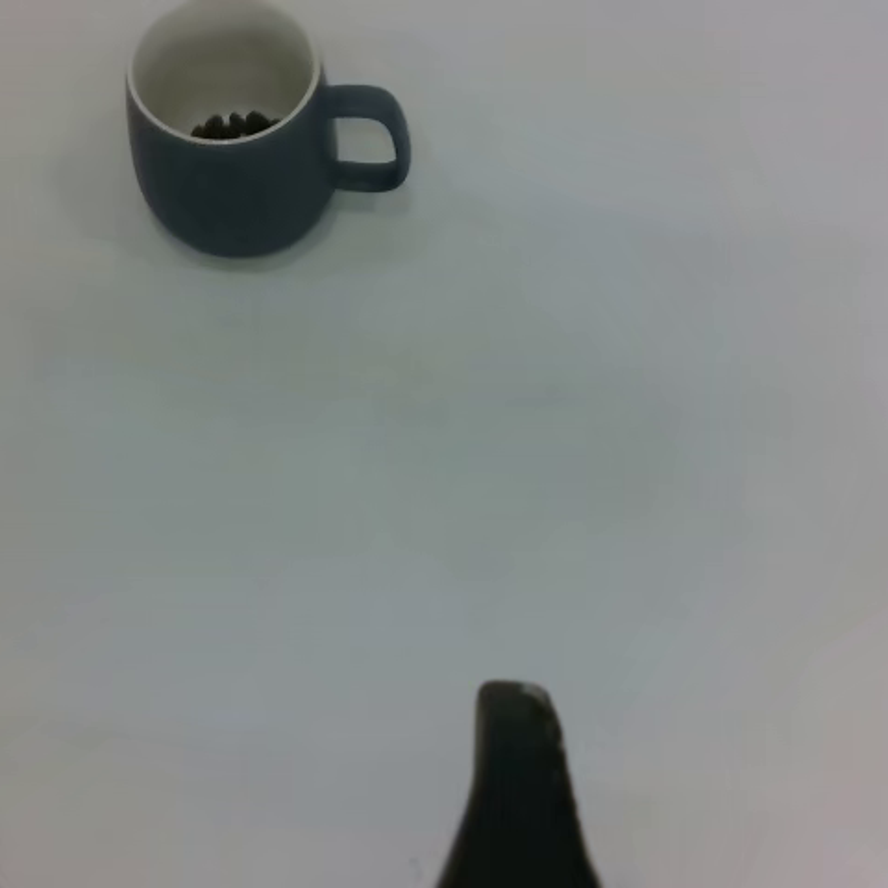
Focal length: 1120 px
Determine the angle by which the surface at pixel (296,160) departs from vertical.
around 3°

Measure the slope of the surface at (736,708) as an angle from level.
around 0°

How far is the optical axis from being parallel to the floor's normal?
around 23°

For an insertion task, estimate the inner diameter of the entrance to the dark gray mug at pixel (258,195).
around 73 mm

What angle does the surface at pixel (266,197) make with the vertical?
around 2°

